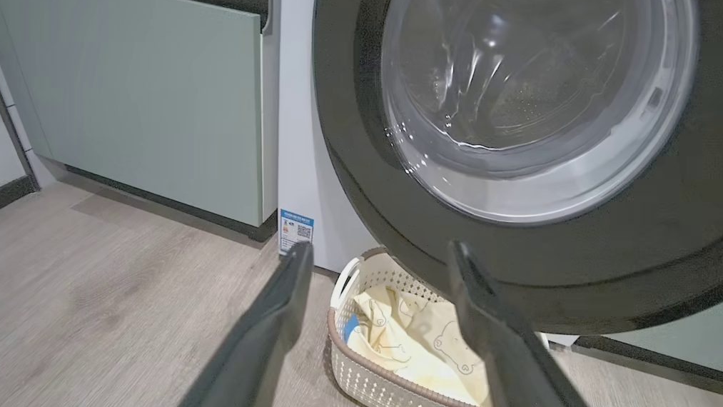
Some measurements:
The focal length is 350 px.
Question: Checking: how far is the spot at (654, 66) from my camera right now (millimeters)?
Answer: ~361 millimeters.

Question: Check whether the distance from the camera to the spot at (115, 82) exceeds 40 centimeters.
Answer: Yes.

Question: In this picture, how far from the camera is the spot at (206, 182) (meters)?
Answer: ~0.68 meters.

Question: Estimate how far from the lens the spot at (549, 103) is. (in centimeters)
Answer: ~43 centimeters.

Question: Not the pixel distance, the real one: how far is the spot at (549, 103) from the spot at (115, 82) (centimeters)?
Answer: ~70 centimeters.

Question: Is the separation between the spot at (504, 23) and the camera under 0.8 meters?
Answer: Yes.

